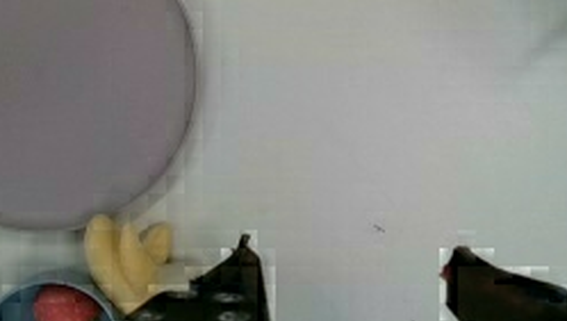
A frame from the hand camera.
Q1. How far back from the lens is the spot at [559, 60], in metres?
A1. 0.571m.

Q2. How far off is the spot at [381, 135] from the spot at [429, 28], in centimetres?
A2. 9.3cm.

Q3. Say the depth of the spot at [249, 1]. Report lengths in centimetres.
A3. 55.0cm.

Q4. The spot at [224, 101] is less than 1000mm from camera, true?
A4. Yes.

